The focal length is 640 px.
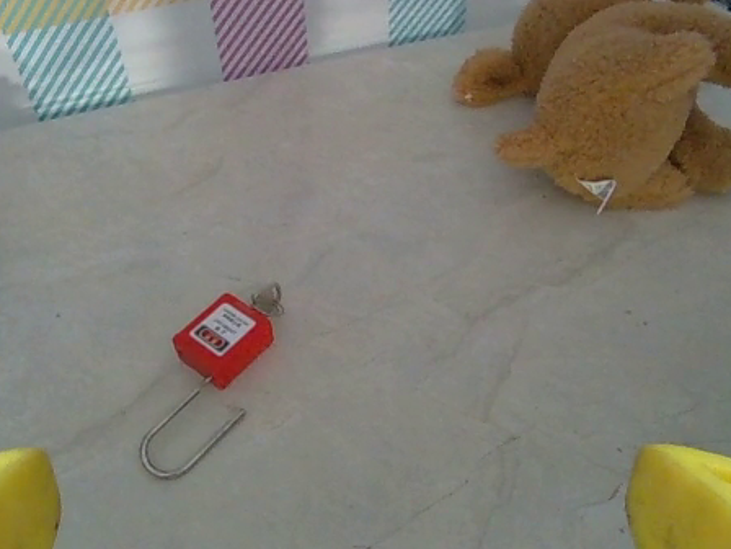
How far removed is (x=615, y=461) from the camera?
1.111 feet

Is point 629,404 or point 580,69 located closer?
point 629,404

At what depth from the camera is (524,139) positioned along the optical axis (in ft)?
1.463

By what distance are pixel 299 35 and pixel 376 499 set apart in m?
0.452

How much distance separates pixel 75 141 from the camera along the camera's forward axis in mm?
536

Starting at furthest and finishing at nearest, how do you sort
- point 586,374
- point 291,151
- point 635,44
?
point 291,151
point 635,44
point 586,374

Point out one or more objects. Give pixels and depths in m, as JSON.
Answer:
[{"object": "padlock", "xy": [224, 337], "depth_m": 0.367}]

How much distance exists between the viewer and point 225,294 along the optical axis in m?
0.388

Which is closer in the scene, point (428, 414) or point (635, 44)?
point (428, 414)

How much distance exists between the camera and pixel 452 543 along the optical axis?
1.017 feet

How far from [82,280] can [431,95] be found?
33.9 cm

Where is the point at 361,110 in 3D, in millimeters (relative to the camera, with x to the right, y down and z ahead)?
(-4, -146, 563)

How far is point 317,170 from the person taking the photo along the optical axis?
1.657ft

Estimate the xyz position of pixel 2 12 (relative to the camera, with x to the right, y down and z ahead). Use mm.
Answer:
(-297, -214, 496)

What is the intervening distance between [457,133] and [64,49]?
0.348 m

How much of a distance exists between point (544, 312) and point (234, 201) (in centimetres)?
23.7

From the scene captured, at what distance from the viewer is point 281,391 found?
366 mm

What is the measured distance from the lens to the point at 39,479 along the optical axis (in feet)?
0.292
